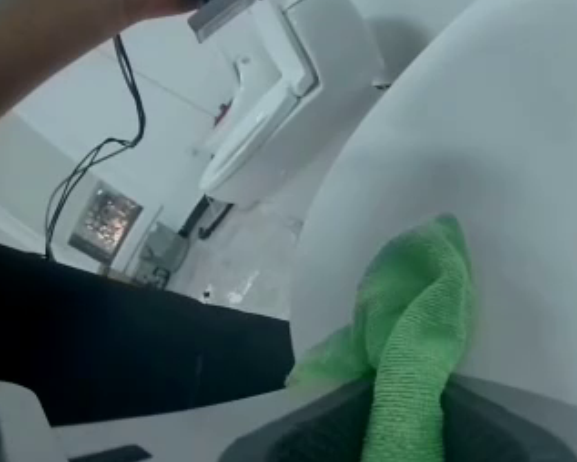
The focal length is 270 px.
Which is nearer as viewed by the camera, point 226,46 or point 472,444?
point 472,444

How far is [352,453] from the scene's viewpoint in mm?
82

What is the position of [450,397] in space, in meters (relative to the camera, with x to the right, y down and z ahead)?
(0.051, 0.059, 0.074)

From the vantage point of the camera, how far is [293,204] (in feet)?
3.617

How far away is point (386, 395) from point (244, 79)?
180.4 cm

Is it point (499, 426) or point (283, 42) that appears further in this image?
point (283, 42)

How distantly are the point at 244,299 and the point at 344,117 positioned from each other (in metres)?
0.952

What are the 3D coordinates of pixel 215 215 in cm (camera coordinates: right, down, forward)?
(-58.4, -12.1, 233.5)

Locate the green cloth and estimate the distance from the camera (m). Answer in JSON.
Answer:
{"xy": [403, 402], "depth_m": 0.081}

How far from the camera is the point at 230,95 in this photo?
7.695 ft

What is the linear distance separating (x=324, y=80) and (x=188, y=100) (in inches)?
76.45

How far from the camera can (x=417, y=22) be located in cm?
73.5

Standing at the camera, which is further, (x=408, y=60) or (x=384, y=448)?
(x=408, y=60)

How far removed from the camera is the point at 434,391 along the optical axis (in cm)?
8.0

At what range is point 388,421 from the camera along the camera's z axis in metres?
0.081

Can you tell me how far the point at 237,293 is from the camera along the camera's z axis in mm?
1462

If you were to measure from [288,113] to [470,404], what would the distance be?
88.8cm

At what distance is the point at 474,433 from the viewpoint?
0.058 m
